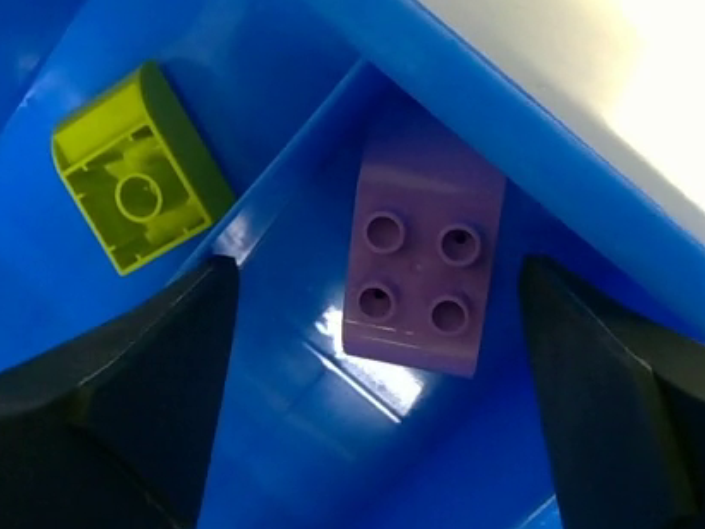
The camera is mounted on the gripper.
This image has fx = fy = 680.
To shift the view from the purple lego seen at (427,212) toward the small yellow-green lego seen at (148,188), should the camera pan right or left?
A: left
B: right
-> A: left
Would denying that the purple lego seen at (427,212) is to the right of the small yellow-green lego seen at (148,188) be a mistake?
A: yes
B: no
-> A: yes
